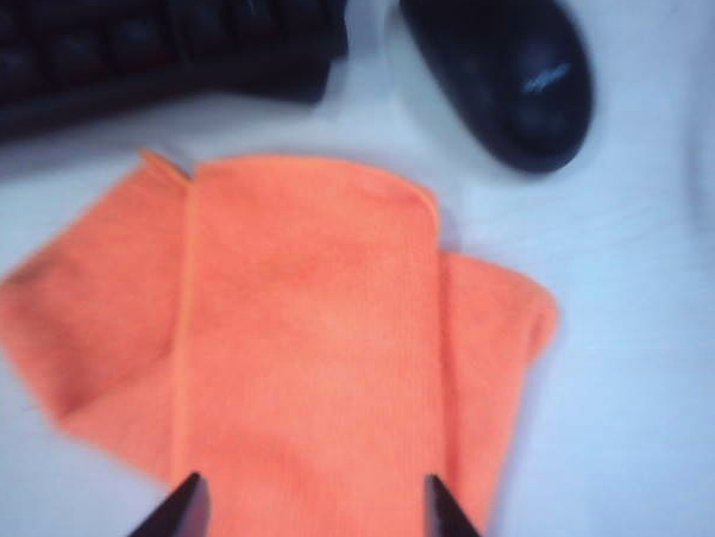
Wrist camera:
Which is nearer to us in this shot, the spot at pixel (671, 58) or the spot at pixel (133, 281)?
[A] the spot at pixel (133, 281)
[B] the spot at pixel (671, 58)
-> A
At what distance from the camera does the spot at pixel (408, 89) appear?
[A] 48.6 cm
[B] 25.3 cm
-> B
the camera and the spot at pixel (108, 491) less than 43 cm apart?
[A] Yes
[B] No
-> A
